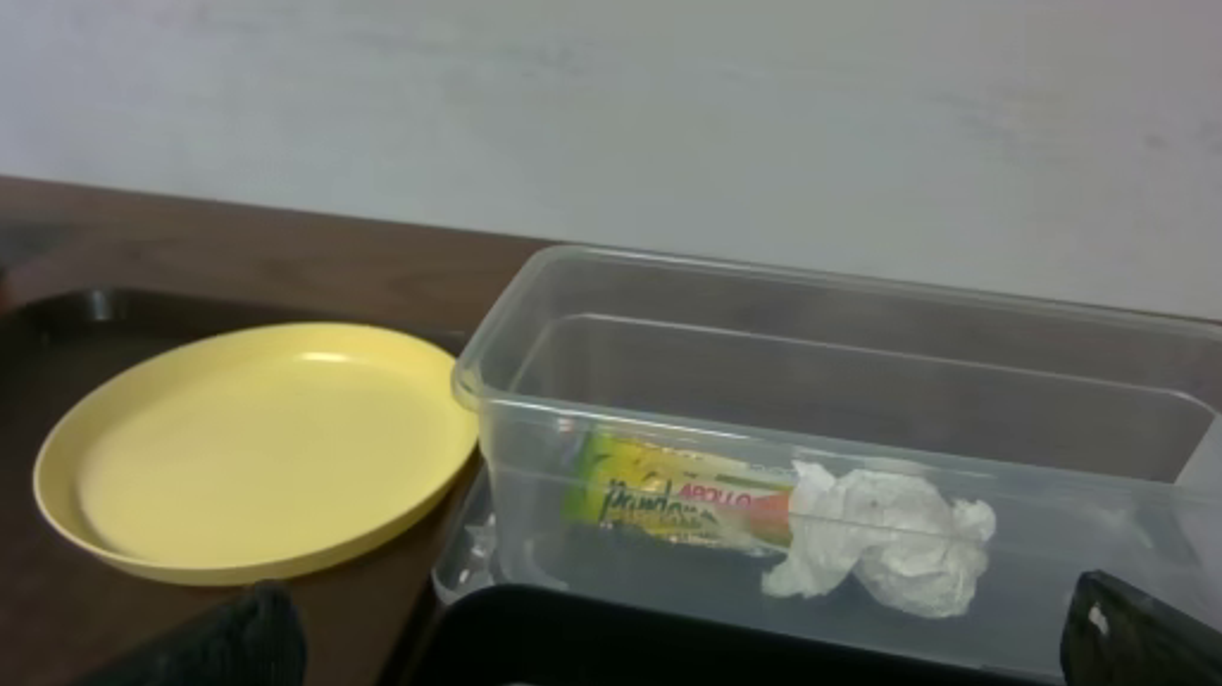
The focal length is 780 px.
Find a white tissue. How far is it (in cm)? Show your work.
Position in the image: (877, 529)
Opposite edges: (791, 529), (985, 554)
Size in pixels = sqrt((985 - 791)^2 + (554 - 529)^2) = 196 px
Real size ≈ 6.5 cm
Depth = focal length * real size / size in pixels = 780 * 6.5 / 196 = 25.9 cm
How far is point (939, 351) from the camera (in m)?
0.354
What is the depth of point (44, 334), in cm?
43.5
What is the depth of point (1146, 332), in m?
0.333
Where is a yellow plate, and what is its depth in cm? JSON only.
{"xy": [270, 448], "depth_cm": 36.5}
